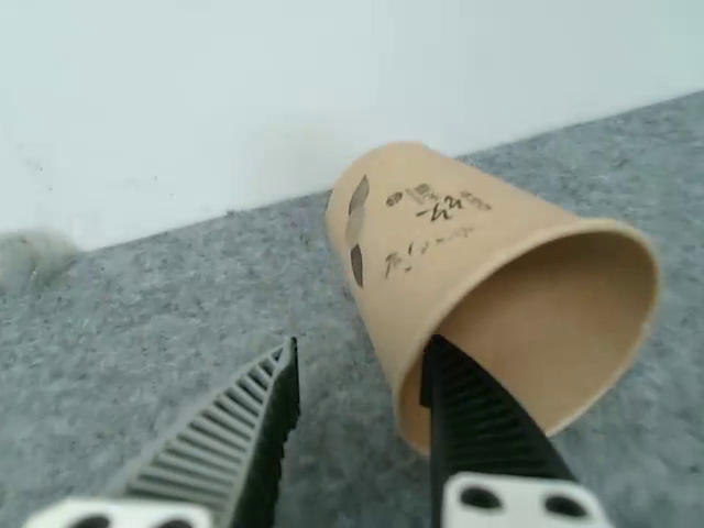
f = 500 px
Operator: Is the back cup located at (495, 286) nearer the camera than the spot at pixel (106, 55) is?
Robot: yes
